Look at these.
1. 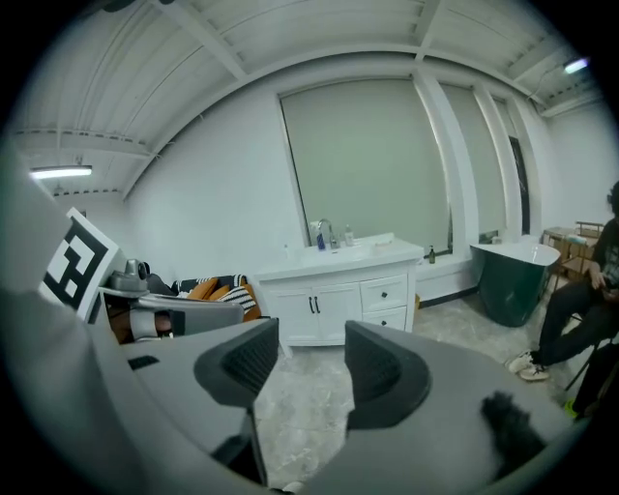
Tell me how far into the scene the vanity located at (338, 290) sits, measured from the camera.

2.7 feet

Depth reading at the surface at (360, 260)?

2.4 feet

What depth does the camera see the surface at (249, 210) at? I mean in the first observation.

4.3 feet

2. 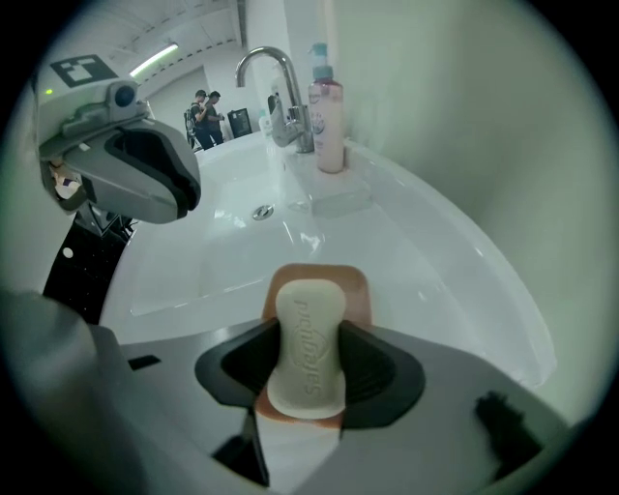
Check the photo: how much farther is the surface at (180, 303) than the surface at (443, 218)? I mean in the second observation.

0.5 feet

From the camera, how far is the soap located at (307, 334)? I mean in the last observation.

0.3 feet

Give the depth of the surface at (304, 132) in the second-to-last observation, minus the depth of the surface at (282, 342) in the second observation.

3.8 feet

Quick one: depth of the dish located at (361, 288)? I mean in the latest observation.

0.4 feet

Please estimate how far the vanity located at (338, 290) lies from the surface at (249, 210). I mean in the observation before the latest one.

3.5 feet

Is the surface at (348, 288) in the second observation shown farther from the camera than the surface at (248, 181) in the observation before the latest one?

No

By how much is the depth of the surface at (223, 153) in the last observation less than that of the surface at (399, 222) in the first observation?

2.7 feet

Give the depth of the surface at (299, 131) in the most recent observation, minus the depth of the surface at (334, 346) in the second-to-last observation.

-2.6 feet

